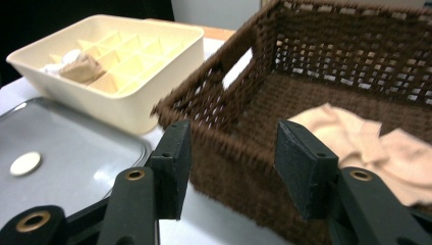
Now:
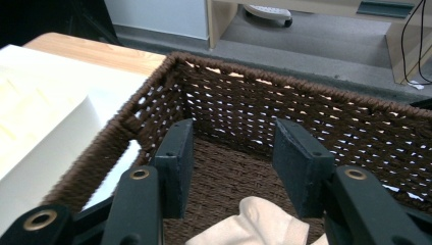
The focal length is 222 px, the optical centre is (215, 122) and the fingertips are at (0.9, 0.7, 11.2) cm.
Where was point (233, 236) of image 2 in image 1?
[319, 118]
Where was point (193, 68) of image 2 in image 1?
[289, 8]
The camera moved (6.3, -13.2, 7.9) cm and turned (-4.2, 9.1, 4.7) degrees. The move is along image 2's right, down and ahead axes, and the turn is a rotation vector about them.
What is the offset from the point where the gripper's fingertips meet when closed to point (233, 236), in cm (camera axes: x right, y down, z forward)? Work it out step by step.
Match in image 1: (319, 118)
Lens distortion: small
Corrected for the turn = (319, 118) rotated by (4.2, -9.1, -4.7) degrees = (278, 96)
Parallax in y = 96 - 236 = -140 px
Pixels from centre = 96 - 122 = -26 px
Depth = (focal length * move down - pixels from centre * move ahead) / parallax = (222 * (-13.2) - (-26) * 7.9) / (-140) = (-2930.4 - (-205.4)) / (-140) = -2725 / (-140) = 19.5 cm
Right of the camera = (x - centre x) * depth / focal length = (233 - 215) * 19.5 / 222 = 1.6 cm
Down from the camera = (y - centre y) * depth / focal length = (236 - 122) * 19.5 / 222 = 10.0 cm
Offset = (right, down, depth) - fingertips = (1.6, 10.0, 19.5) - (0.9, 0.7, 11.2) = (0.7, 9.3, 8.3) cm
Between the fingers? no
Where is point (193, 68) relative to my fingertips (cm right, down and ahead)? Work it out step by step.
Match in image 1: (289, 8)
Lens distortion: small
Corrected for the turn = (289, 8) rotated by (4.2, -9.1, -4.7) degrees = (244, -13)
Parallax in y = -13 - 68 = -81 px
Pixels from centre = -13 - 122 = -135 px
Depth = (focal length * move down - pixels from centre * move ahead) / parallax = (222 * (-13.2) - (-135) * 7.9) / (-81) = (-2930.4 - (-1066.5)) / (-81) = -1863.9 / (-81) = 23.0 cm
Right of the camera = (x - centre x) * depth / focal length = (193 - 215) * 23.0 / 222 = -2.3 cm
Down from the camera = (y - centre y) * depth / focal length = (68 - 122) * 23.0 / 222 = -5.6 cm
Offset = (right, down, depth) - fingertips = (-2.3, -5.6, 23.0) - (0.9, 0.7, 11.2) = (-3.2, -6.3, 11.8) cm
Between the fingers? no
